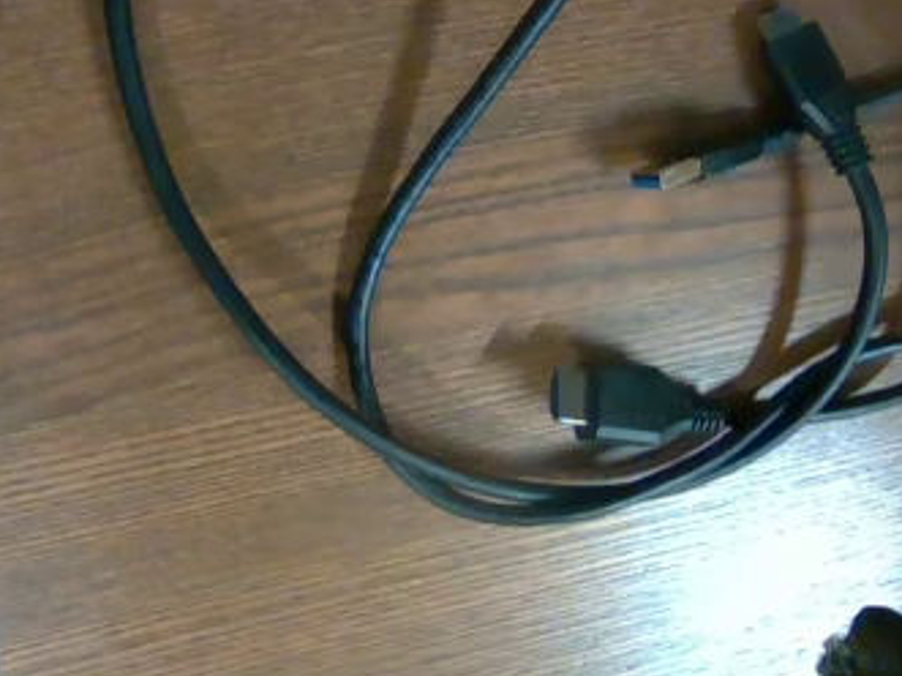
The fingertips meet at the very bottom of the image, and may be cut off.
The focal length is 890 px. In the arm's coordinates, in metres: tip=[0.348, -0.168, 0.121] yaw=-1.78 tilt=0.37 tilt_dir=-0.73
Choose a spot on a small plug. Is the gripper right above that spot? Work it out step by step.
Small plug: at (622, 402)
Spot straight below the gripper: (331, 403)
Offset right in the picture ~ 0.072 m
Offset up in the picture ~ 0.000 m
Picture right, in the arm's axes = (cos(yaw), sin(yaw)) = (cos(-1.78), sin(-1.78)) = (-0.208, -0.978)
Picture up, in the arm's axes = (-sin(yaw), cos(yaw)) = (0.978, -0.208)
Move = offset right * picture right + offset up * picture up = 0.072 * (-0.208, -0.978) + 0.000 * (0.978, -0.208) = (-0.015, -0.070) m
Goal = tip + move = (0.348, -0.168) + (-0.015, -0.070) = (0.333, -0.238) m
Length of the move = sqrt((-0.015)**2 + (-0.070)**2) = 0.072 m
Lined up (within 0.02 m)? 0.072 >= 0.02, so no
